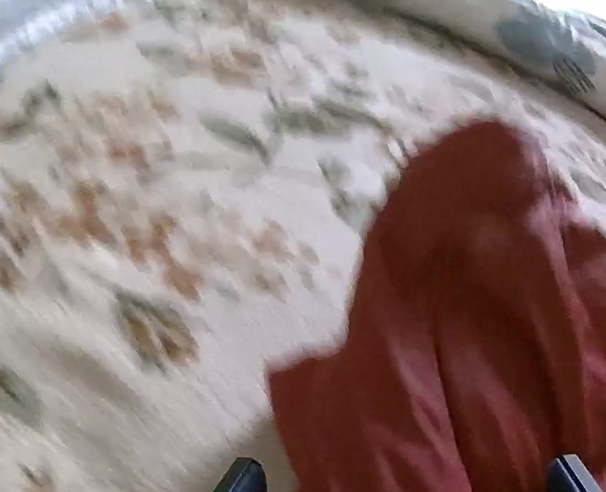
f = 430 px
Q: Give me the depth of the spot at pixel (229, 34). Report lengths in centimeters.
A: 61.2 cm
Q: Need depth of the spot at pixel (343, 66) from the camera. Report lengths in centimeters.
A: 60.0 cm
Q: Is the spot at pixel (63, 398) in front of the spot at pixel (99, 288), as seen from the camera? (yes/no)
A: yes
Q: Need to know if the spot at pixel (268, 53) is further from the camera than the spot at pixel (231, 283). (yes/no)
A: yes
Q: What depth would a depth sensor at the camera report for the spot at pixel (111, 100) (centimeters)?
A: 43.9 cm
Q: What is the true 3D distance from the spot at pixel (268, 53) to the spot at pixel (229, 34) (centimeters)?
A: 9.0 cm
